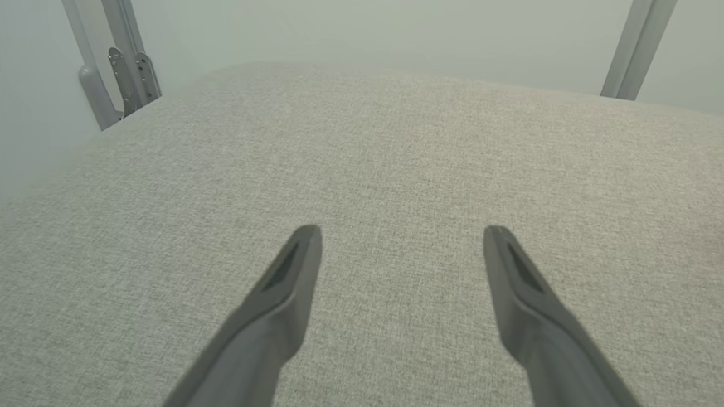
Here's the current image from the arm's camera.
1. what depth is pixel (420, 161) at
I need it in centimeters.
About 29.3 cm.
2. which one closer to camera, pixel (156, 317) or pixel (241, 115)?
Pixel (156, 317).
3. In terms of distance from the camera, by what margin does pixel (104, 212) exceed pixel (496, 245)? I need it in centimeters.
About 16.0 cm.
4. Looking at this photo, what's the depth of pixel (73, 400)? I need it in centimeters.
About 17.3 cm.
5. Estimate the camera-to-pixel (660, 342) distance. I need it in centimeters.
About 17.9 cm.
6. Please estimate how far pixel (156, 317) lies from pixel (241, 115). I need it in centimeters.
About 20.4 cm.
